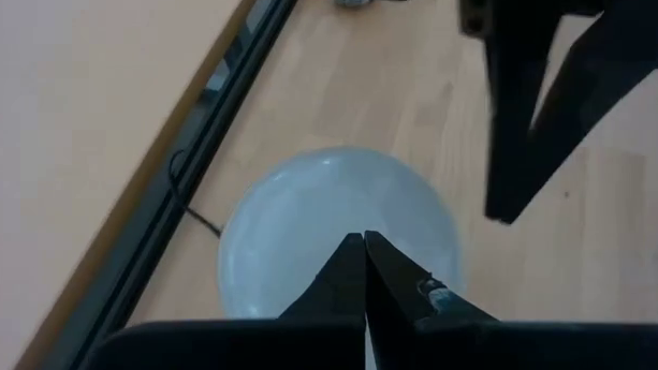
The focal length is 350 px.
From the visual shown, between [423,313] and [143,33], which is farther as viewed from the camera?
[143,33]

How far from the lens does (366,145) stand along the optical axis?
1.150ft

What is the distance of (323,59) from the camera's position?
0.410 m

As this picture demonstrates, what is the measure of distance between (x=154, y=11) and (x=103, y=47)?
0.086m

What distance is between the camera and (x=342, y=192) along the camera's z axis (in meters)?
0.158

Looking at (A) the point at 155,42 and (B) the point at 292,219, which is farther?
(A) the point at 155,42

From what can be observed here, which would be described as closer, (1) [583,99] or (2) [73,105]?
(1) [583,99]

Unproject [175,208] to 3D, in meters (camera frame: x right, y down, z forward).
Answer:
(-0.152, 0.023, 0.345)

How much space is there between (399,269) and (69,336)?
362 millimetres

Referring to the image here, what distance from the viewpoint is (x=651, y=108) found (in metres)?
0.323

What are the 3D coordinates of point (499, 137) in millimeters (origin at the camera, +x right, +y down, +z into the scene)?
(61, -17, 122)

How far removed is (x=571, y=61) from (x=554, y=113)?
17 millimetres

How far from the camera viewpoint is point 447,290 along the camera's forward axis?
6.9 centimetres

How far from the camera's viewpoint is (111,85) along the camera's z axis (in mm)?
441

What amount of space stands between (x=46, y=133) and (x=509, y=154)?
0.508 meters

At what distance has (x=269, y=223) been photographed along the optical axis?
158 mm

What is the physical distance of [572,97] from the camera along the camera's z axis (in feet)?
0.379

